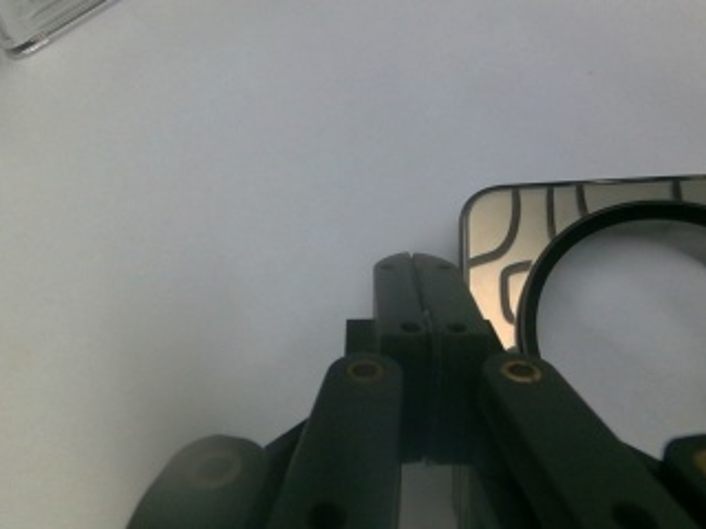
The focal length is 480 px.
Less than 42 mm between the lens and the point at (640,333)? Nope
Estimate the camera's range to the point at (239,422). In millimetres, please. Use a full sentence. The z-distance from the camera to the point at (239,422) is 112 mm.
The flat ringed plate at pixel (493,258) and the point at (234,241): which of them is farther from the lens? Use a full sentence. Looking at the flat ringed plate at pixel (493,258) and the point at (234,241), the one further back is the point at (234,241).
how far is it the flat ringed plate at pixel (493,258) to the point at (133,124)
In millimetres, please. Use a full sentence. The actual distance between the flat ringed plate at pixel (493,258) and the point at (133,124) is close to 128 mm.
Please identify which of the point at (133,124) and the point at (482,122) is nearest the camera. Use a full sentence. Comparing the point at (133,124) and the point at (482,122), the smaller distance from the camera belongs to the point at (482,122).
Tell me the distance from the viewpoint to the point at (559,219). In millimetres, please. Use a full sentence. The point at (559,219) has a depth from the camera of 93 mm.
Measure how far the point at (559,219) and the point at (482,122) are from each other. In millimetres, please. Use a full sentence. Between the point at (559,219) and the point at (482,122), the distance is 45 mm.
